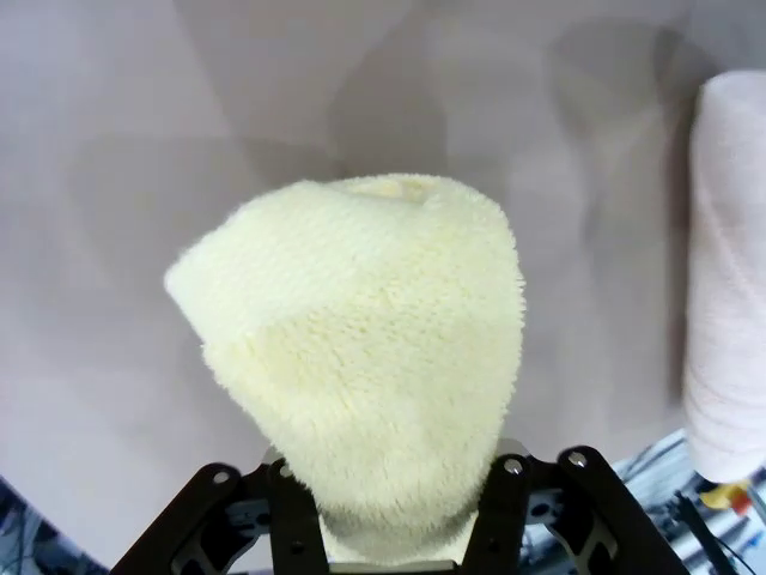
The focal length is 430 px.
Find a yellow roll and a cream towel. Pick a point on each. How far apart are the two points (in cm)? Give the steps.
Yellow roll: at (360, 361), depth ≈ 9.2 cm
Cream towel: at (730, 301), depth ≈ 13.6 cm
Difference in the image plane ≈ 14.6 cm
Depth difference = 13.6 - 9.2 = 4.4 cm
Straight-line distance = √(difference in the image plane² + depth difference²) = √(14.6² + 4.4²) = 15.2 cm
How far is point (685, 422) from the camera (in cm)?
20.7
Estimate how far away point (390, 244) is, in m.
0.10
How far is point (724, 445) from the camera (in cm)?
17.4
